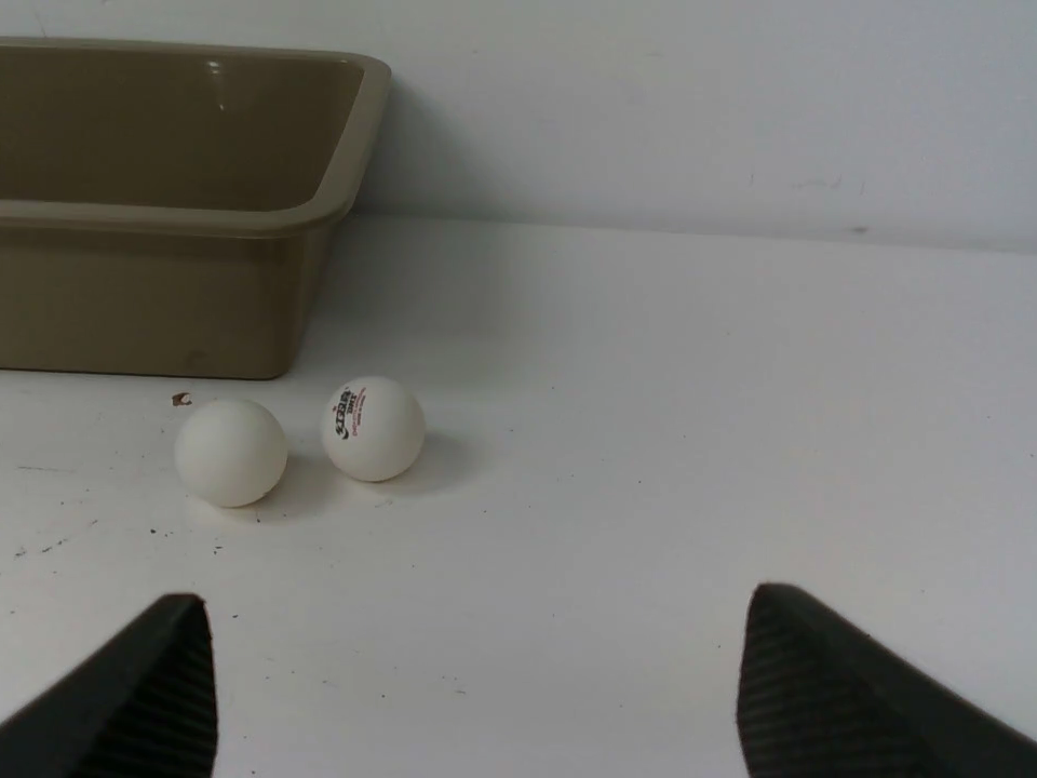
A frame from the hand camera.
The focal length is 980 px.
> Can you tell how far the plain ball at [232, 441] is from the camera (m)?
0.351
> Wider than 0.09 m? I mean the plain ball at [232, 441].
no
